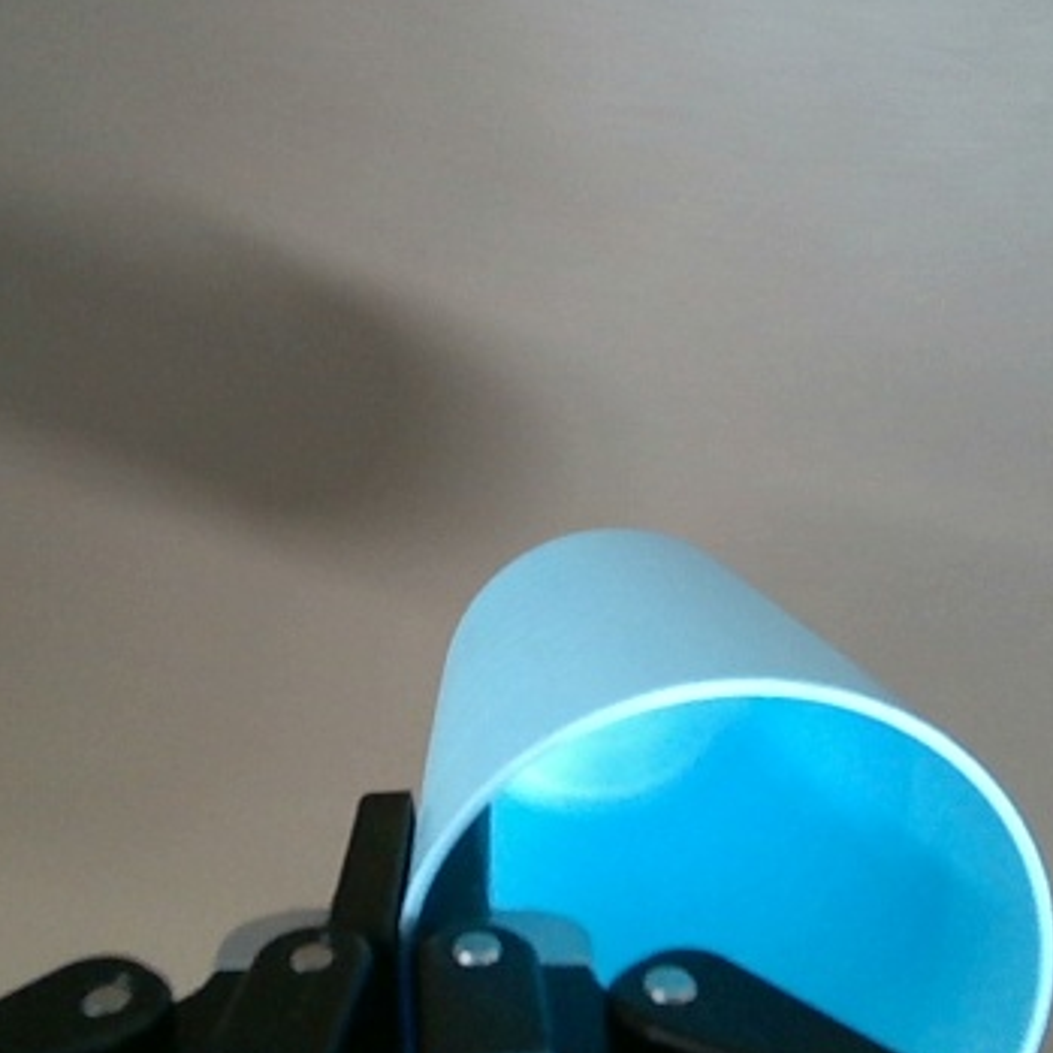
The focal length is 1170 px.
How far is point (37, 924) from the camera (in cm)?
36.7
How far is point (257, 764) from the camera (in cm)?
34.6
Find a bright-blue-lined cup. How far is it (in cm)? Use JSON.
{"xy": [686, 773], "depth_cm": 21.3}
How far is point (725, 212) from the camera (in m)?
0.287
